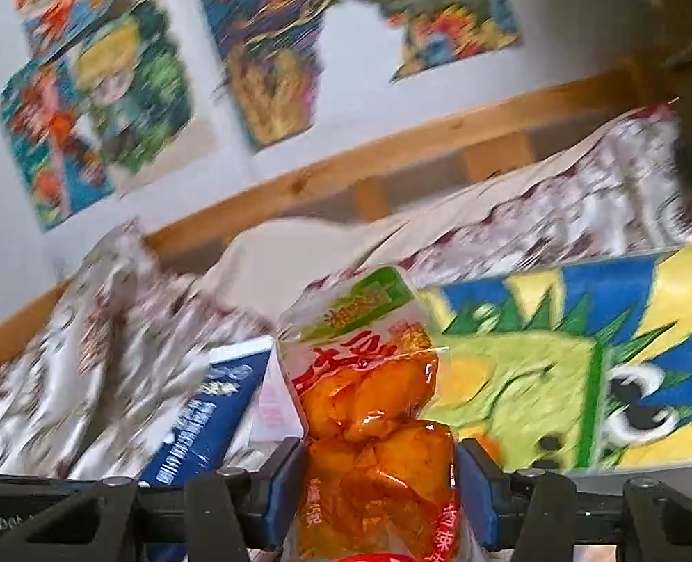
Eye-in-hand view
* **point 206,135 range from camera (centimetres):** 93.2
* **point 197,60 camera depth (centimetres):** 88.5
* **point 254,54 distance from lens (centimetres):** 86.8
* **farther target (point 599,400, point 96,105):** point 96,105
